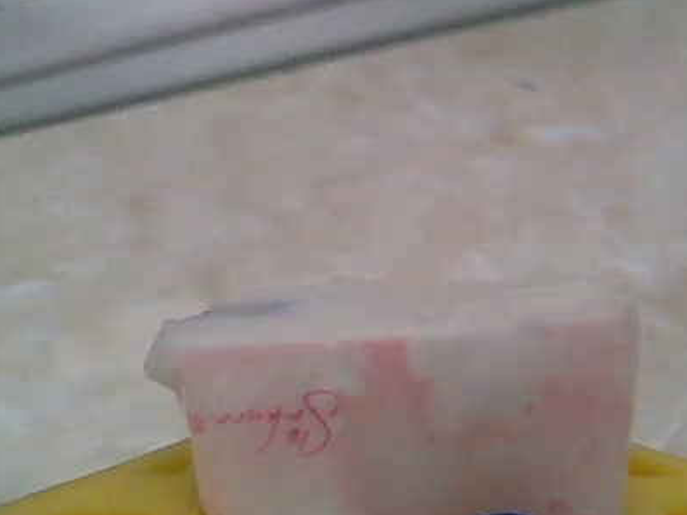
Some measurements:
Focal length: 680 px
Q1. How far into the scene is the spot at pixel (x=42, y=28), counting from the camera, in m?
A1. The depth is 0.298 metres.

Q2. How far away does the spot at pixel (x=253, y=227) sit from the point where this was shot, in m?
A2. 0.278 metres, roughly.

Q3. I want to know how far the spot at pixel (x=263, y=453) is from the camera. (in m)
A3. About 0.066 metres.

